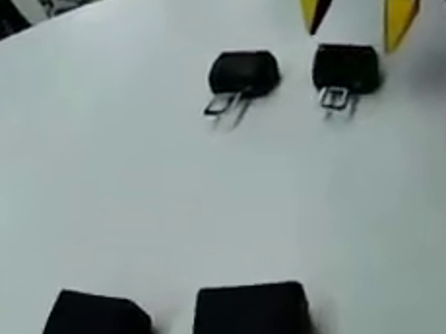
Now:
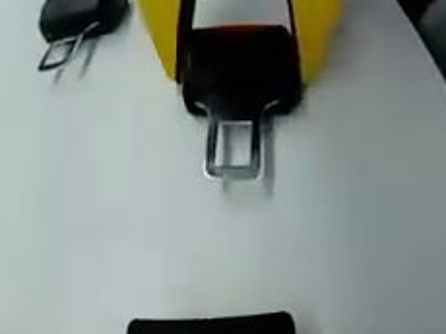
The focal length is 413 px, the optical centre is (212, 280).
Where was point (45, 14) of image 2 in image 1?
[214, 71]
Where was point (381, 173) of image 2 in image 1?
[435, 229]
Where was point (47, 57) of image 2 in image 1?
[211, 105]
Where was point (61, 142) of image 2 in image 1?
[212, 167]
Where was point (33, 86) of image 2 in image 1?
[194, 121]
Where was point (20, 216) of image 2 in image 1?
[172, 210]
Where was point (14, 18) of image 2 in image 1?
[185, 63]
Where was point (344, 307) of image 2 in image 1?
[385, 313]
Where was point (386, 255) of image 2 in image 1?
[425, 285]
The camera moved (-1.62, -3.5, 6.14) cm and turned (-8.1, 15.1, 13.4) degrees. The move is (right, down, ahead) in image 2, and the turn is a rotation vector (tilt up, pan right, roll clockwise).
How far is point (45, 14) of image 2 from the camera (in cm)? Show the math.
Match in image 1: (214, 71)
Lens distortion: too large to triangulate
Estimated depth ≈ 20.8 cm
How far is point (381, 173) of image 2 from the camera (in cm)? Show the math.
Match in image 1: (435, 229)
Lens distortion: too large to triangulate
Estimated depth ≈ 15.8 cm
